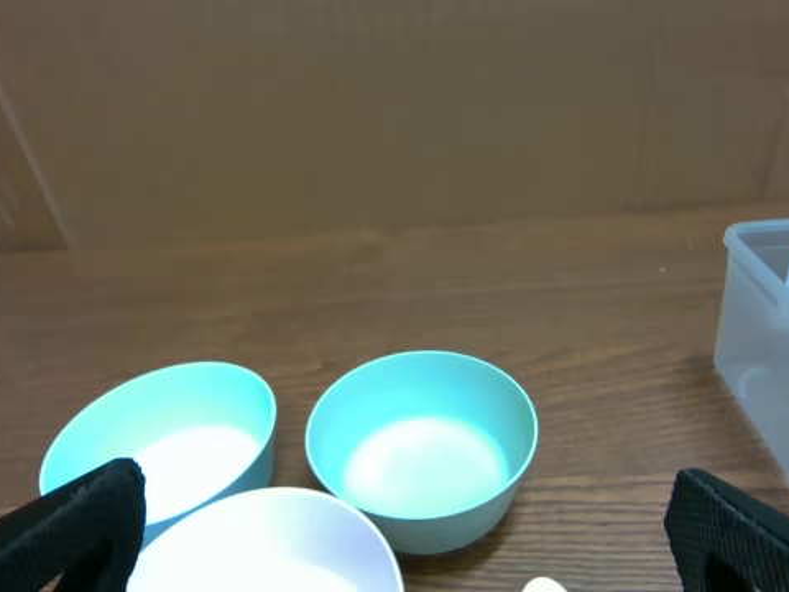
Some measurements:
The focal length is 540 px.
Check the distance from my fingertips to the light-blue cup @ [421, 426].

Around 24.1 centimetres.

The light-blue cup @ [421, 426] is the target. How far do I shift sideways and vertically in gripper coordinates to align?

Right: 0.6 centimetres and down: 14.6 centimetres.

